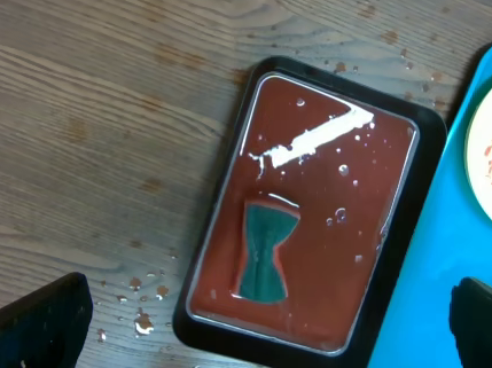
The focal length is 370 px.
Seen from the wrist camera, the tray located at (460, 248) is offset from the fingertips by 7.8 inches to the right.
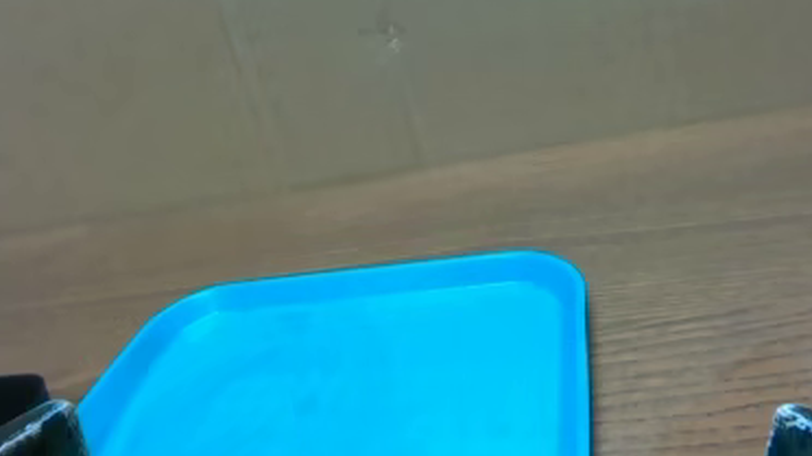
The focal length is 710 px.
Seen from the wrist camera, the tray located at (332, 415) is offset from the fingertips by 1.9 inches to the left.
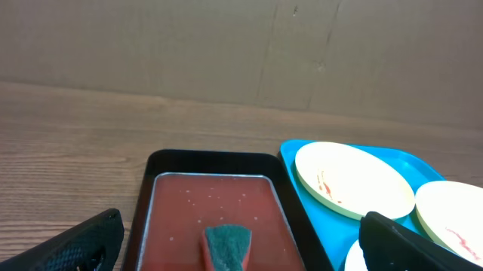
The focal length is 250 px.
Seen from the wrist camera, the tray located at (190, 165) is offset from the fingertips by 2.9 inches to the left.
